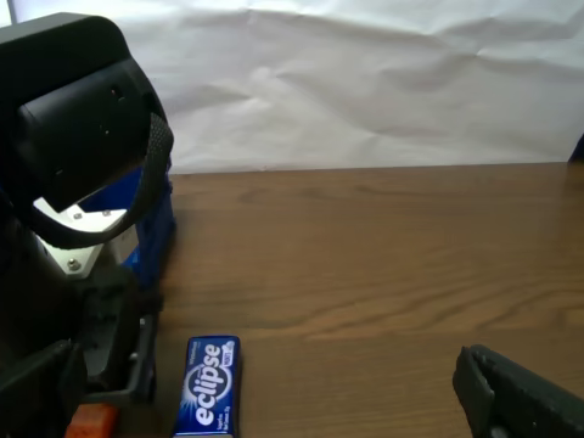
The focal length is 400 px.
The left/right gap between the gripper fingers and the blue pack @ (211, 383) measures 4 cm left.
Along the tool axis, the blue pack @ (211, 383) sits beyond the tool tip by 11 cm.
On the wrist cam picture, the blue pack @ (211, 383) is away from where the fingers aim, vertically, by 15 cm down.
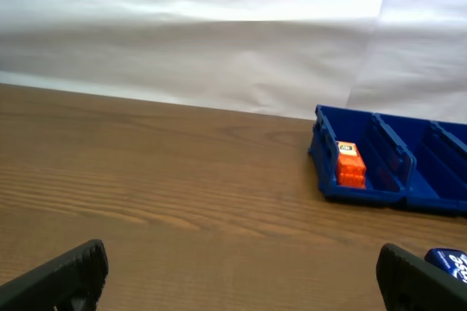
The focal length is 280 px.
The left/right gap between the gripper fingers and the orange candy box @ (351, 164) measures 14 cm right.
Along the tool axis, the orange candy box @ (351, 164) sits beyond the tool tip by 29 cm.
